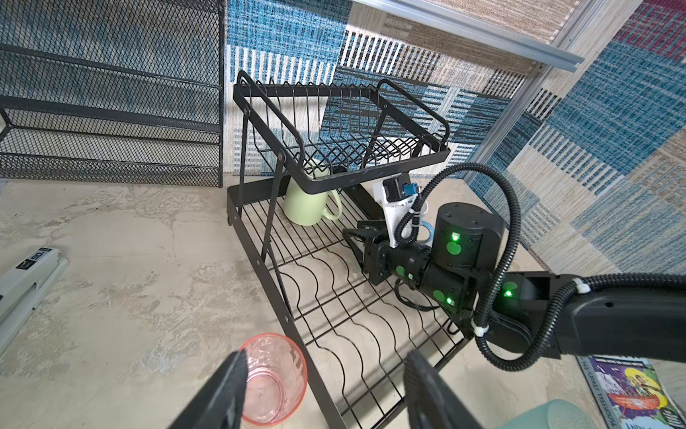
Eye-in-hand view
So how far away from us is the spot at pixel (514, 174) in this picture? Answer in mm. approx. 833 mm
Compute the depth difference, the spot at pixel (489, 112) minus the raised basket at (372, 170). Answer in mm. approx. 494 mm
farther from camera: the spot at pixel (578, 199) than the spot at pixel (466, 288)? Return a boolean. true
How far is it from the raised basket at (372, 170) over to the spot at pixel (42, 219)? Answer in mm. approx. 519 mm
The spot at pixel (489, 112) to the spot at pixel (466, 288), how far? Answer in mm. approx. 665 mm
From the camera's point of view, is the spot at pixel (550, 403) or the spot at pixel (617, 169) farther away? the spot at pixel (617, 169)
